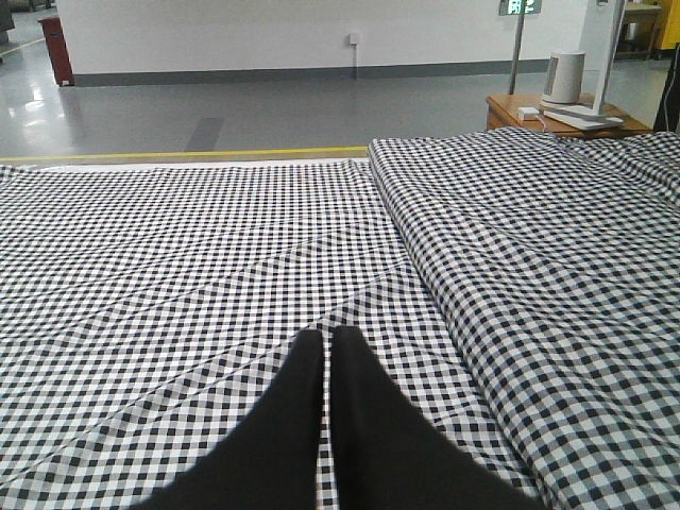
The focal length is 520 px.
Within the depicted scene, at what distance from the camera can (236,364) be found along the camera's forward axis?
0.766m

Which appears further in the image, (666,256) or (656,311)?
(666,256)

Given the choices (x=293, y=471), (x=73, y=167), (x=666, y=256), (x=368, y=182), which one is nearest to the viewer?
(x=293, y=471)

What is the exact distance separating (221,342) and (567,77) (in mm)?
1630

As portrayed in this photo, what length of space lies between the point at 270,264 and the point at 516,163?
0.613 metres

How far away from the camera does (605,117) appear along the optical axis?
68.47 inches

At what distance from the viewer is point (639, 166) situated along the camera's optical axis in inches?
49.22

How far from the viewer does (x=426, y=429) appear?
0.076 meters

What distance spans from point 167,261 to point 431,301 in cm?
51.5

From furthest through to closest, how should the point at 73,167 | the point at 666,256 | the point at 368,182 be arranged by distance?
the point at 73,167 > the point at 368,182 > the point at 666,256

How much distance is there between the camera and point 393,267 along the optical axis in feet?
3.212

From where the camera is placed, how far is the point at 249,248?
1.069m

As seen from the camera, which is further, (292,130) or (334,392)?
(292,130)

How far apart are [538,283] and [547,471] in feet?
1.036

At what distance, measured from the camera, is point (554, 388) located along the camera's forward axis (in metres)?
0.596

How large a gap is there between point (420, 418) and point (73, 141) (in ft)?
12.613

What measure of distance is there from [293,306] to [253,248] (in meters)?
0.222

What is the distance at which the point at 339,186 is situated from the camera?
1.343 m

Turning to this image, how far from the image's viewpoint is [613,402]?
1.892 ft

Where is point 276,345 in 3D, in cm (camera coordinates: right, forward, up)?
(-7.8, 80.2, -17.1)

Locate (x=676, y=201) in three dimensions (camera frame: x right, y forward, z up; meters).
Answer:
(0.719, 1.091, 0.068)

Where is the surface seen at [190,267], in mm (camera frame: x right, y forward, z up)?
(-264, 1012, -64)

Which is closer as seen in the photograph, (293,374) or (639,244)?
(293,374)
